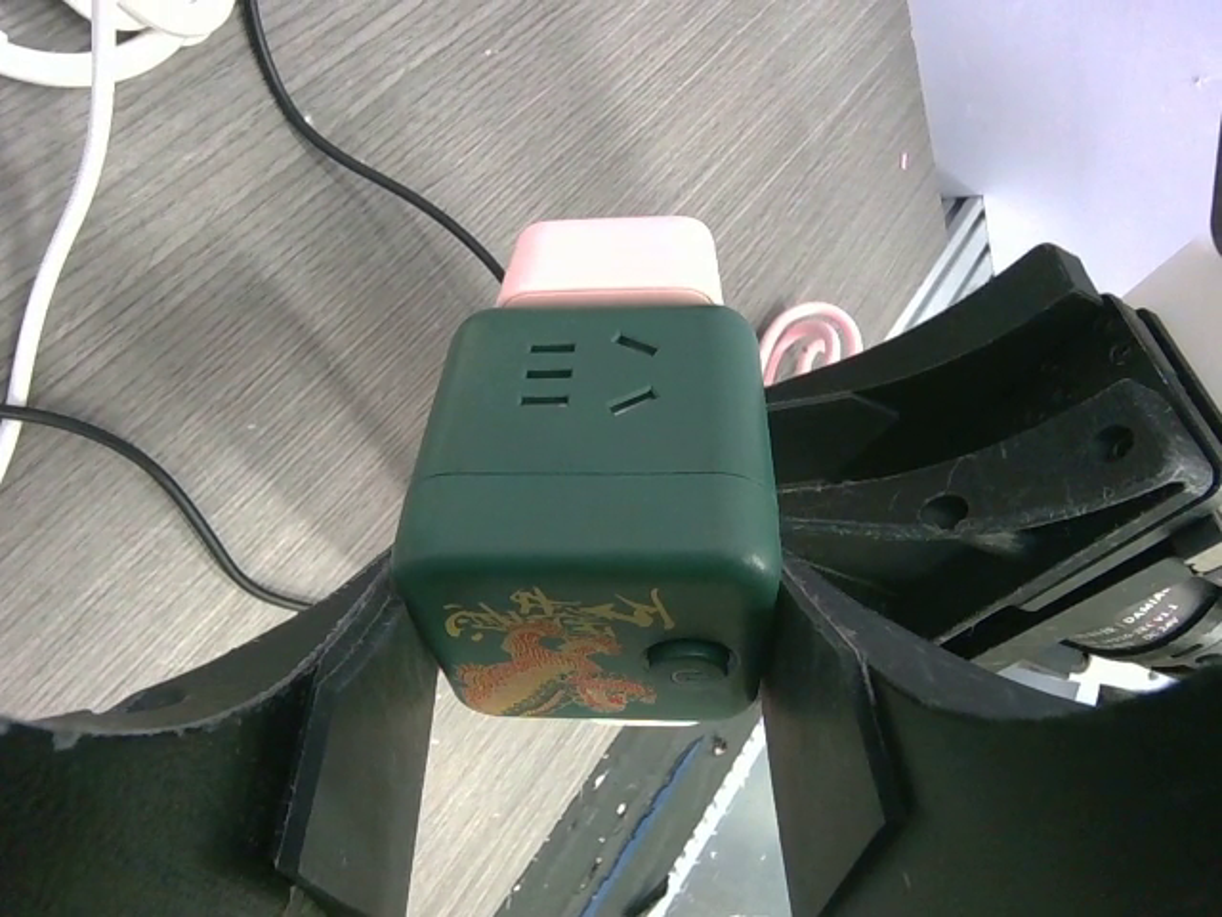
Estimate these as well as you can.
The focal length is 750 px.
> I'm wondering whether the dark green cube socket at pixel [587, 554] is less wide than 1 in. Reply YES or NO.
NO.
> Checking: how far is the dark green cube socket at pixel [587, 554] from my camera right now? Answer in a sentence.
The photo places the dark green cube socket at pixel [587, 554] at a depth of 3.9 in.
